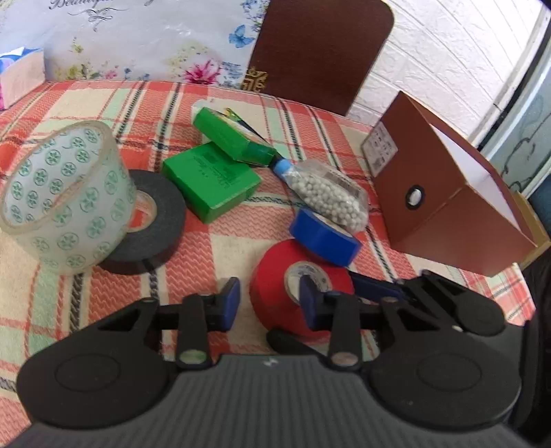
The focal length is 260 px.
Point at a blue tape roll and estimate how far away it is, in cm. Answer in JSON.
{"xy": [323, 237], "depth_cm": 15.9}
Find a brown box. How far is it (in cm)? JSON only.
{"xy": [447, 206], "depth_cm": 18.6}
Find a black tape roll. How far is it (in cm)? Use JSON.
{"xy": [151, 220], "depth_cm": 15.1}
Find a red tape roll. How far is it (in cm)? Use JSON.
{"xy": [271, 286], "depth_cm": 14.3}
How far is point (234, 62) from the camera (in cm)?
32.3
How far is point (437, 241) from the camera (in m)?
0.226
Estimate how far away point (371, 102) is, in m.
0.450
